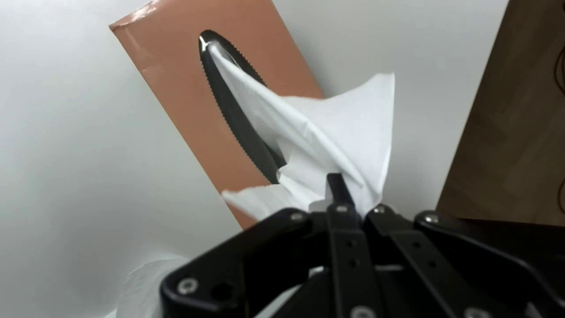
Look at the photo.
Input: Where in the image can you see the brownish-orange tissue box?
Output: <185, 88>
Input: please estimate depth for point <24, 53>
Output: About 0.341 meters from the camera.
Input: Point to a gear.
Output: No gear in view, so I can't say.
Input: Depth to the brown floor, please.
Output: 1.214 meters.
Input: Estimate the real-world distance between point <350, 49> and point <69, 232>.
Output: approx 0.388 meters
